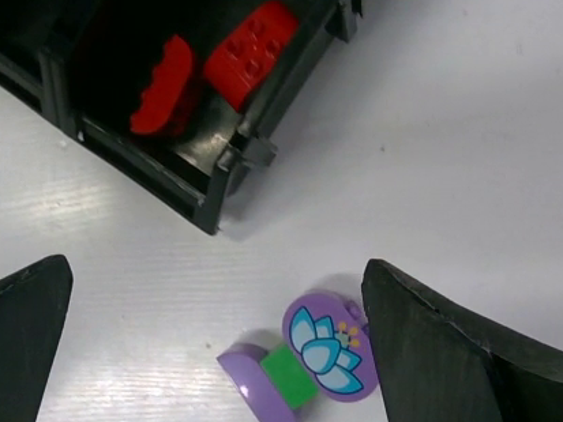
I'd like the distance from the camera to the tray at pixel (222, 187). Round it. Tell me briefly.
The estimated depth of the tray at pixel (222, 187) from the camera is 27 centimetres.

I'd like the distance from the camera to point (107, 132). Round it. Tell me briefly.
The range from the camera to point (107, 132) is 31 centimetres.

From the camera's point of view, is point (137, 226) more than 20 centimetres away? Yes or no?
yes

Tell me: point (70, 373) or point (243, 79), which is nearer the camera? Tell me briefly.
For point (70, 373) versus point (243, 79), closer to the camera is point (243, 79).

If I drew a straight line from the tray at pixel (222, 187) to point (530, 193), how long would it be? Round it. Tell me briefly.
The direct distance between the tray at pixel (222, 187) and point (530, 193) works out to 18 centimetres.

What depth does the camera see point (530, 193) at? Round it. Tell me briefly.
The camera is separated from point (530, 193) by 32 centimetres.

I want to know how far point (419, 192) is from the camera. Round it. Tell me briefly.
The camera sees point (419, 192) at a depth of 32 centimetres.

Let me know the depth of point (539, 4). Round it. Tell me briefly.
The range from the camera to point (539, 4) is 32 centimetres.

